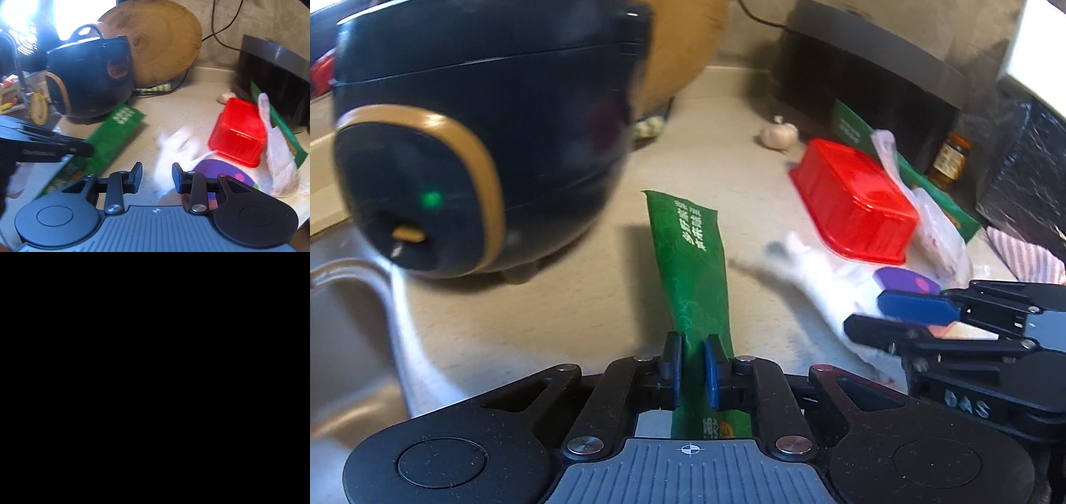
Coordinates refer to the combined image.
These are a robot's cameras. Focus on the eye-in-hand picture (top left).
Question: Of the two, the red plastic tub at (240, 133) and the round wooden board at (160, 43), which one is farther back?
Answer: It would be the round wooden board.

Question: Taking 20 cm as the threshold, is the blurred white glove at (174, 147) beyond it from the camera? Answer yes or no.
Answer: Yes

Question: Please estimate how far the point at (155, 63) lies from the red plastic tub at (240, 133).
Answer: Best guess: 31.5 cm.

